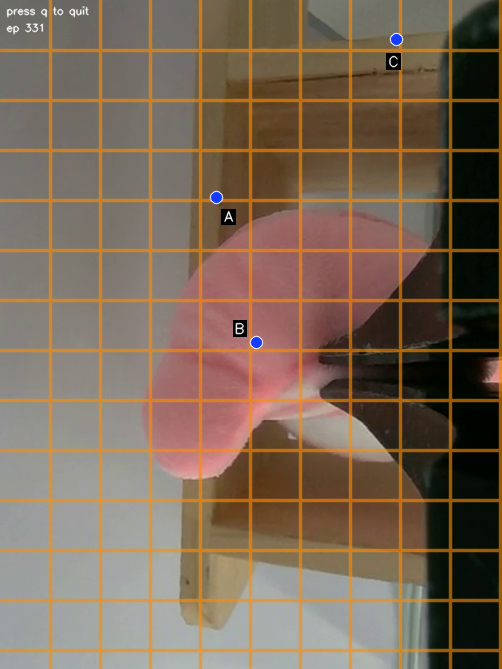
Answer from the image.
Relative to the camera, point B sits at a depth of 15cm.
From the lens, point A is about 23cm away.
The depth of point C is 21cm.
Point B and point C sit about 14cm from each other.
